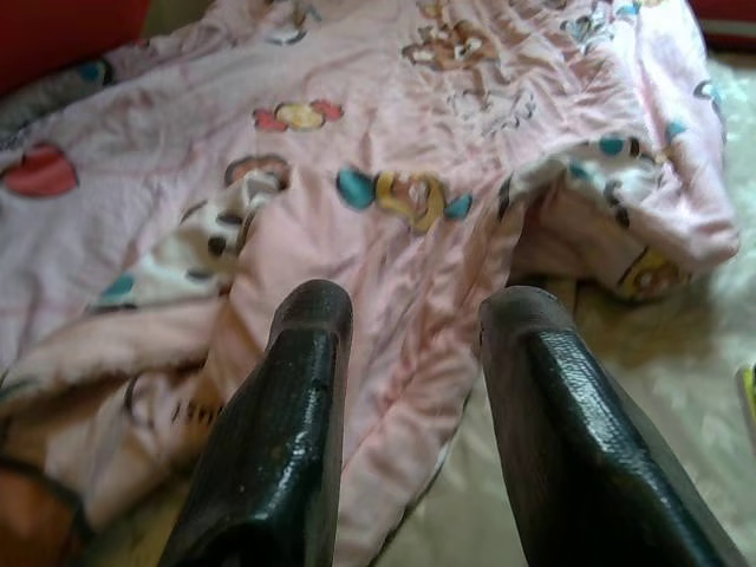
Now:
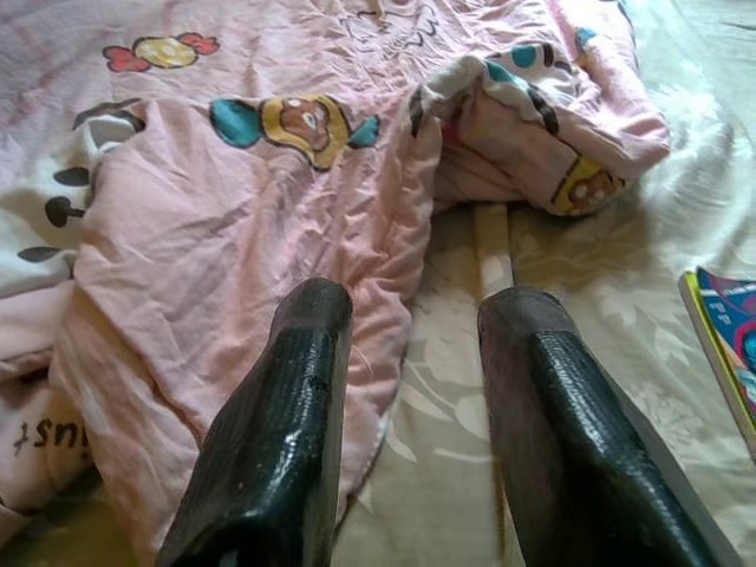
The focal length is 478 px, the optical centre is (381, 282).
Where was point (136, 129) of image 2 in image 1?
[278, 188]
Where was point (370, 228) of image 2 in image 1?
[453, 288]
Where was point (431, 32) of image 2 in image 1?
[527, 115]
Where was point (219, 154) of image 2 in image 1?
[339, 214]
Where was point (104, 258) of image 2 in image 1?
[251, 288]
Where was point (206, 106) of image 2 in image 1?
[334, 176]
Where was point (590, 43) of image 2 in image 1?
[677, 138]
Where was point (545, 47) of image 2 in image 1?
[632, 141]
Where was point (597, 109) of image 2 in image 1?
[674, 202]
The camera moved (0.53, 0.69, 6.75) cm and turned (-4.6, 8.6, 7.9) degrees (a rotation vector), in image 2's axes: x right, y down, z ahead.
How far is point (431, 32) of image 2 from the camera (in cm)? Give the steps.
In image 1: (527, 115)
Lens distortion: small
Corrected for the turn = (527, 115) rotated by (4.6, -8.6, -7.9) degrees = (428, 63)
Parallax in y = 63 - 32 = 31 px
Pixels from centre = 63 - 282 = -219 px
Depth = (focal length * move down - pixels from centre * move ahead) / parallax = (478 * 0.69 - (-219) * 6.75) / 31 = (329.82 - (-1478.25)) / 31 = 1808.07 / 31 = 58.3 cm
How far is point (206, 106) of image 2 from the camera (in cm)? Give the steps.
In image 1: (334, 176)
Lens distortion: small
Corrected for the turn = (334, 176) rotated by (4.6, -8.6, -7.9) degrees = (240, 144)
Parallax in y = 144 - 106 = 38 px
Pixels from centre = 144 - 282 = -138 px
Depth = (focal length * move down - pixels from centre * move ahead) / parallax = (478 * 0.69 - (-138) * 6.75) / 38 = (329.82 - (-931.5)) / 38 = 1261.32 / 38 = 33.2 cm
